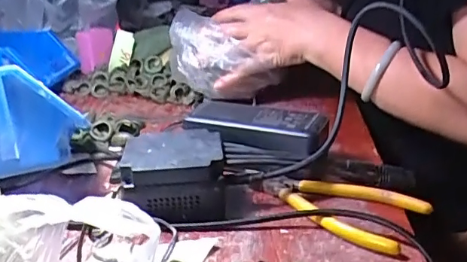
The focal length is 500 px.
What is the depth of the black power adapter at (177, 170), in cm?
40.3
